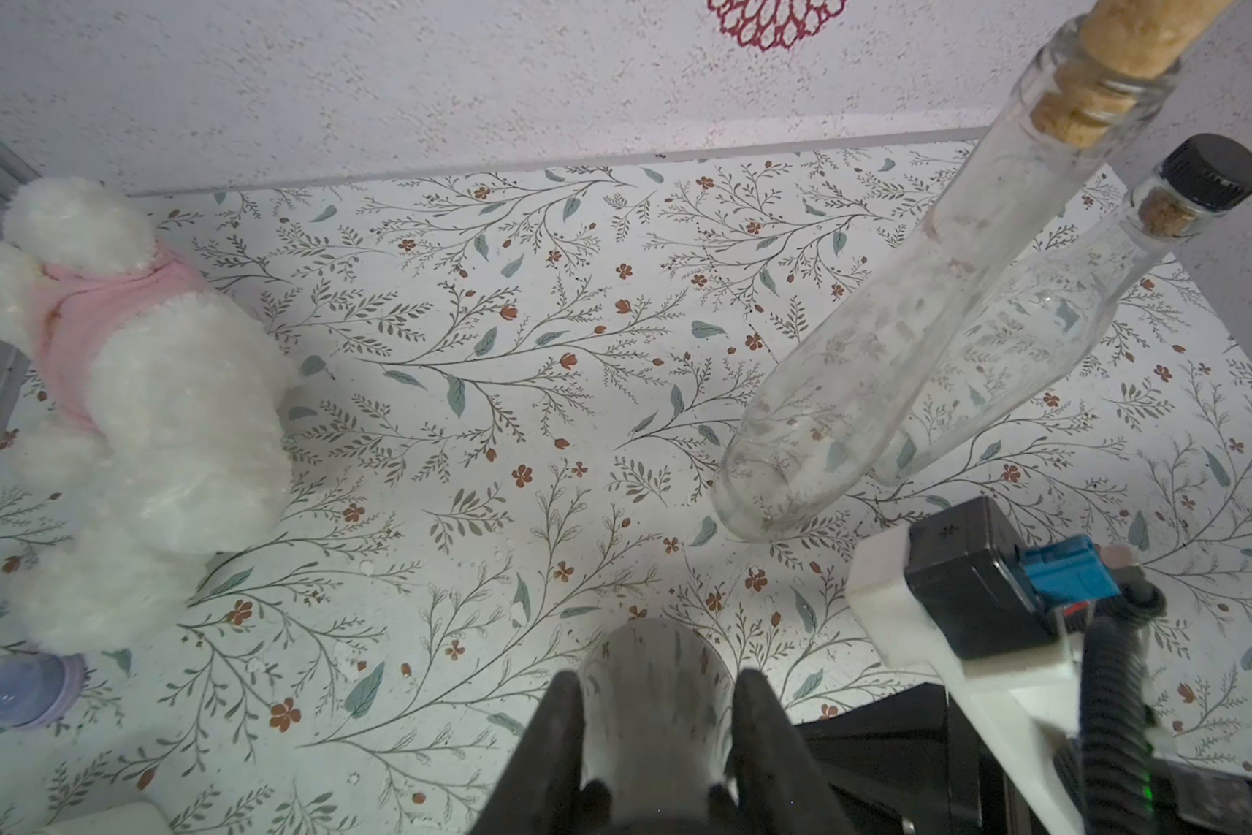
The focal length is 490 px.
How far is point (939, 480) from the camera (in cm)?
40.8
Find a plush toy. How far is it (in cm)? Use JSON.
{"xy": [166, 375], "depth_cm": 28.8}
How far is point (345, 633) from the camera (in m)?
0.337
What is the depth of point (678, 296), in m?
0.466
